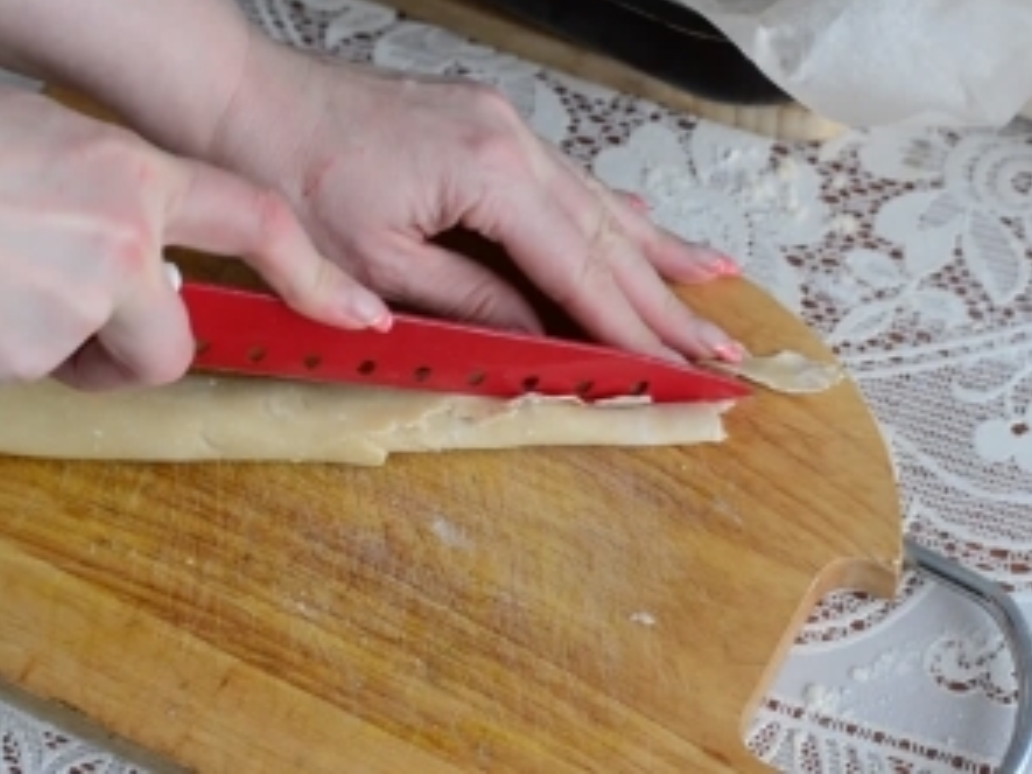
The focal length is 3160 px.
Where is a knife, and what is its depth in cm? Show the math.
Pixel: (432, 358)
Endpoints: (194, 330), (746, 394)
Span in the image = sqrt((746 - 194)^2 + (394 - 330)^2) = 556 px
Real span ≈ 17.2 cm
Distance from the camera = focal length * real span / span in the image = 3160 * 17.2 / 556 = 97.8 cm
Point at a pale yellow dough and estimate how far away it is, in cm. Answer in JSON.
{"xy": [173, 415], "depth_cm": 98.9}
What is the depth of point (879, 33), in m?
1.069
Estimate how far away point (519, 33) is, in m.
1.141
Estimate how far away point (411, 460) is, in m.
1.002
